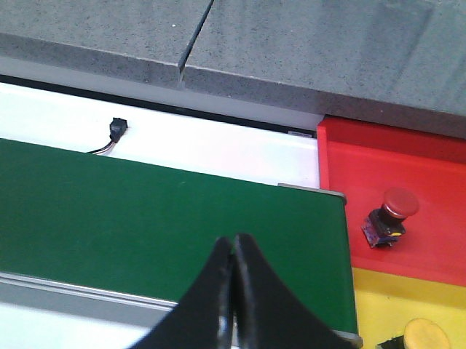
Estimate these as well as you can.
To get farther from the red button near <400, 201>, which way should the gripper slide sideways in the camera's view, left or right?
left
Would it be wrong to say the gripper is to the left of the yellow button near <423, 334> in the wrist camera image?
no
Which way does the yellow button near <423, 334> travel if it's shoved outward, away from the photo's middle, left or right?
right
